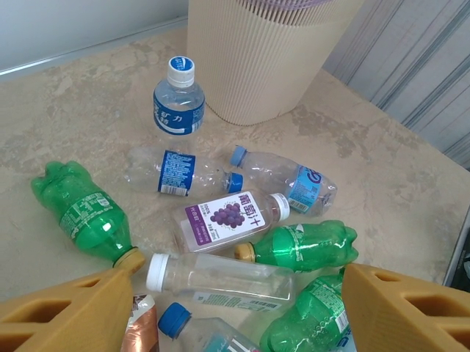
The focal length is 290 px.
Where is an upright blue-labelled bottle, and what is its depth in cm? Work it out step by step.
Position in the image: (178, 106)
Endpoints: (153, 105), (203, 105)
Size in pixels = 203 - 153 = 50 px
True size ≈ 6.1 cm
Distance = focal length · true size / size in pixels = 290 · 6.1 / 50 = 35.4 cm
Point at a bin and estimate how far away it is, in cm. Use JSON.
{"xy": [256, 59], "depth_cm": 39.2}
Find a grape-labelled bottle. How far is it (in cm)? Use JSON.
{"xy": [232, 218], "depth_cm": 36.3}
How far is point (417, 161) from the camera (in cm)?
57.9
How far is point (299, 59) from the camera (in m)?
0.40
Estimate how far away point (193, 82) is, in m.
0.34
